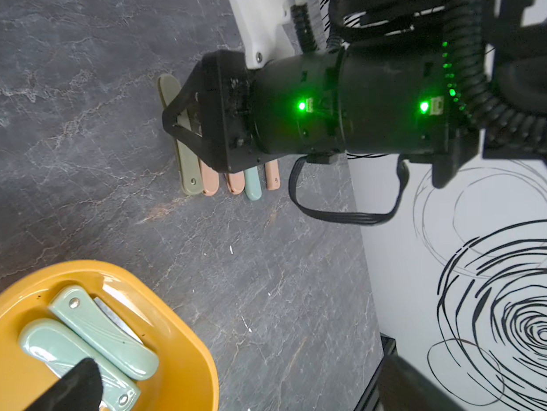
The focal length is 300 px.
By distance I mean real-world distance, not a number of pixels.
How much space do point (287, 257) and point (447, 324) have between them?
0.39 meters

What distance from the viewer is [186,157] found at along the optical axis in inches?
10.91

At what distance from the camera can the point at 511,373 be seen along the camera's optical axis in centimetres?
56.1

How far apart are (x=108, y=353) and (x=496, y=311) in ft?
2.00

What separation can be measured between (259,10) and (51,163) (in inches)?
6.75

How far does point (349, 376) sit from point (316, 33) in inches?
19.41

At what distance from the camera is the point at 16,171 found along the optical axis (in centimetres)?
17.6

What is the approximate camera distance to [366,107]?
0.492 ft

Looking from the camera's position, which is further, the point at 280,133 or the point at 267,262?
the point at 267,262

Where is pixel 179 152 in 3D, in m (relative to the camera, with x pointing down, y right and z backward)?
(-0.047, -0.091, -0.272)

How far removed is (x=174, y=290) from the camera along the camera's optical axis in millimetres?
264

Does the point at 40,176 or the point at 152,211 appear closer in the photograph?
the point at 40,176

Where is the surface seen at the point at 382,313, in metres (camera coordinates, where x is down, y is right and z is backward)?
(0.215, 0.226, -0.666)

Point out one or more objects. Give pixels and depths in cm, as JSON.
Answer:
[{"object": "olive-green fruit knife", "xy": [188, 167], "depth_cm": 27.9}, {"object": "mustard-yellow storage box", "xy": [185, 346], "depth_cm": 20.4}]

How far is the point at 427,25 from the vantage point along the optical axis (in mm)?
140

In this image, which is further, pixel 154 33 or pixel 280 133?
pixel 154 33

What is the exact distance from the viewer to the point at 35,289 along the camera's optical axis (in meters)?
0.13

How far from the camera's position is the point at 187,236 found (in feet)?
0.92
